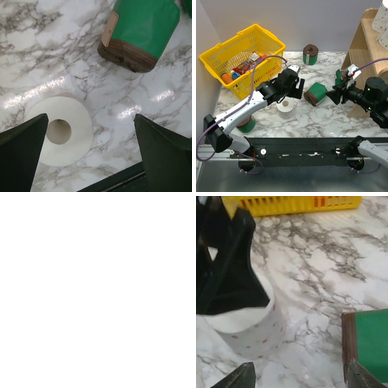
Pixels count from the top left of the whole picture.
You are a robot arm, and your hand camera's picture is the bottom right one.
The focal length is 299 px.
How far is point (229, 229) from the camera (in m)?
0.225
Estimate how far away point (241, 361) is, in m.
0.519
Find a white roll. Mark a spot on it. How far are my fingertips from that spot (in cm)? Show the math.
Where the fingertips would meet: pixel (300, 369), depth ≈ 14.9 cm
White roll: pixel (250, 325), depth ≈ 41.6 cm
Forward = object depth - fingertip depth = 41.6 - 14.9 = 26.7 cm
Right of the fingertips ≈ -8.1 cm
Down from the fingertips ≈ -2.7 cm
Total distance = √(forward² + right² + down²) = √(26.7² + (-8.1)² + (-2.7)²) = 28.0 cm
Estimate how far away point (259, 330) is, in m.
0.435
